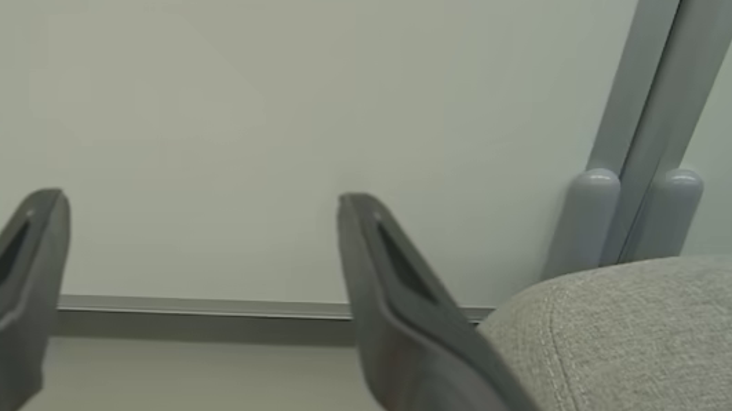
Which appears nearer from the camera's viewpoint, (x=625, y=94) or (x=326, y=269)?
(x=625, y=94)

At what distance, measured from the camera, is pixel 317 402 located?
26.27 inches

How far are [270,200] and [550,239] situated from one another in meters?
0.25

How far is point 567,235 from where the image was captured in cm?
64.9

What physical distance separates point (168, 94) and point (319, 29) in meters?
0.13

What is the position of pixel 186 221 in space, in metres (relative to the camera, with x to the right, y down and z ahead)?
(-0.158, 0.016, 0.594)

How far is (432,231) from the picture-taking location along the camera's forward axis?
63.6cm

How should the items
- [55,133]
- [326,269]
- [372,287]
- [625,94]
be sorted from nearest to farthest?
[372,287] → [55,133] → [625,94] → [326,269]

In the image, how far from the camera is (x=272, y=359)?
70.1 centimetres

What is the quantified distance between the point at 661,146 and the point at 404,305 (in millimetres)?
575

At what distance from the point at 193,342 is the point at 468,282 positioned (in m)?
0.28

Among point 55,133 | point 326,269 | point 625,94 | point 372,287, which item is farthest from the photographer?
point 326,269

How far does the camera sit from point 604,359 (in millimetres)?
306

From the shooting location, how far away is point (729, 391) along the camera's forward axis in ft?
0.93

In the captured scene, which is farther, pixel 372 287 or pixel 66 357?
pixel 66 357

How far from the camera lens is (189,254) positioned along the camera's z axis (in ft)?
2.02

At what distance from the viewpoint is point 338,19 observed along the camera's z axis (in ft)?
1.67

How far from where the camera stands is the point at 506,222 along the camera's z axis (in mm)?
642

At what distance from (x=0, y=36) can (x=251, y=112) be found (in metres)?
0.21

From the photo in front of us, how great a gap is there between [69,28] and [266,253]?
27.1cm

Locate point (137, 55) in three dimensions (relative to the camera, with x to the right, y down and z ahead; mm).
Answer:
(-174, -116, 497)

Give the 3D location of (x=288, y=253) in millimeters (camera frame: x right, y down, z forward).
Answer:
(-70, 44, 630)

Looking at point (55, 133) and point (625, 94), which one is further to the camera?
point (625, 94)
